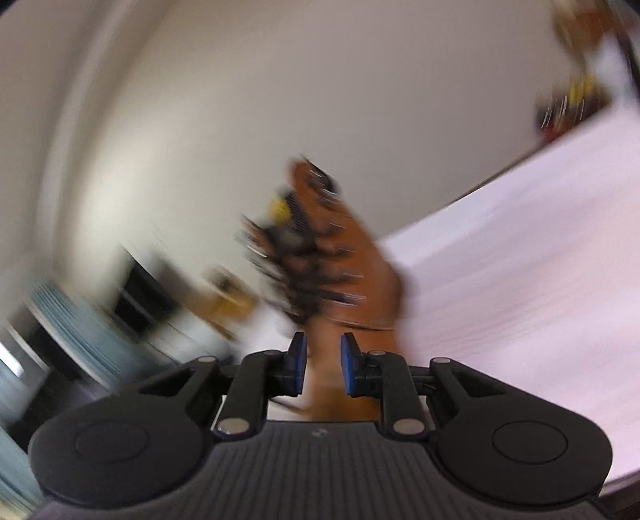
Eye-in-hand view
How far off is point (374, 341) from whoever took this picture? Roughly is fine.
19 cm.
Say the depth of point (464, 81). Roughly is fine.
130 cm.
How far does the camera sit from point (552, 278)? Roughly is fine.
18 cm.
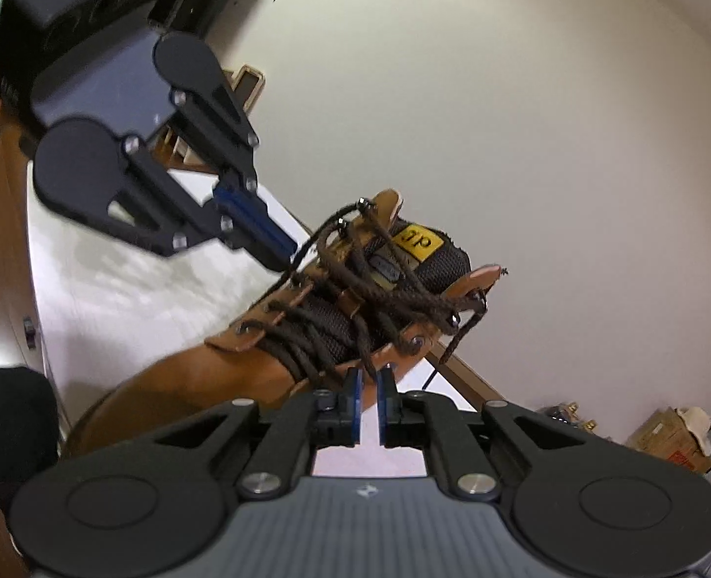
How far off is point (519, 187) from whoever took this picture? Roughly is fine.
155 cm.
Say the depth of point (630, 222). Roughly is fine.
132 cm.
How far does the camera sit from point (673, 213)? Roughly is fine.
119 cm.
